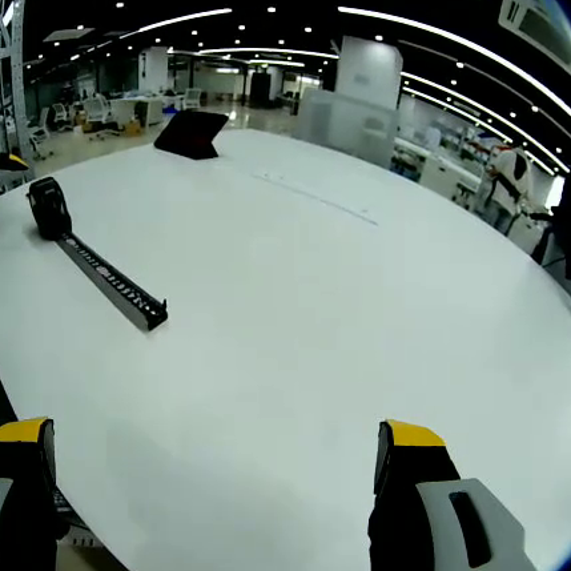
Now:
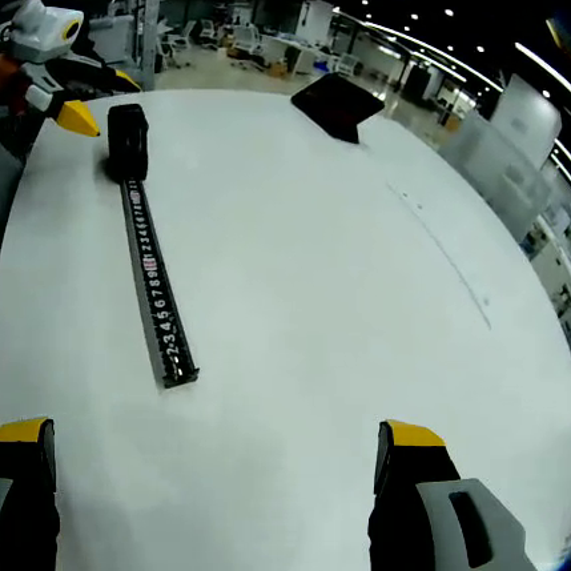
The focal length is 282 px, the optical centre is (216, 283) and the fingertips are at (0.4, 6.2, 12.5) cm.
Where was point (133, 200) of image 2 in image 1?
[70, 244]
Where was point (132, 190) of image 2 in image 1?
[67, 239]
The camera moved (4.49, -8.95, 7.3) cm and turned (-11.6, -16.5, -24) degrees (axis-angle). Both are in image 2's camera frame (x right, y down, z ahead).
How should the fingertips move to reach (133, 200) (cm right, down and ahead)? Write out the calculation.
Match in image 1: (70, 244)
Lens distortion: too large to triangulate
Depth ≈ 27.5 cm
Right of the camera ≈ -8.6 cm
Down from the camera ≈ -8.7 cm
From the fingertips = (right, down, depth) − fingertips = (-8.6, -8.7, 27.5) − (0.4, 6.2, 12.5) = (-9.0, -14.9, 15.0) cm
Is that point where the fingertips would close? no
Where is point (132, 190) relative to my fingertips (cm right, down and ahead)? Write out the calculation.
Match in image 1: (67, 239)
Lens distortion: too large to triangulate
Depth ≈ 28.4 cm
Right of the camera ≈ -9.1 cm
Down from the camera ≈ -10.0 cm
From the fingertips = (right, down, depth) − fingertips = (-9.1, -10.0, 28.4) − (0.4, 6.2, 12.5) = (-9.5, -16.2, 15.9) cm
Is that point where the fingertips would close? no
